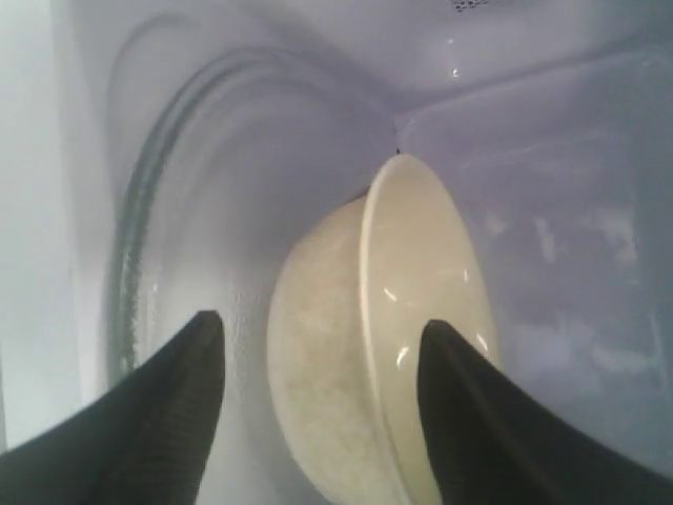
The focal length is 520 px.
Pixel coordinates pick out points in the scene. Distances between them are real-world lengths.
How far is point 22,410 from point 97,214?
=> 58mm.
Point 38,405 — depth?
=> 148mm.
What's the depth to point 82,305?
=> 146mm.
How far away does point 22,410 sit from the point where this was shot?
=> 146mm.
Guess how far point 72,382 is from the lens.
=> 146mm.
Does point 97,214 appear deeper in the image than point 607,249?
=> No.
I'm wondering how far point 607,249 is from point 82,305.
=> 294mm.
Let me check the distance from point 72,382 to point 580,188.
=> 301mm.
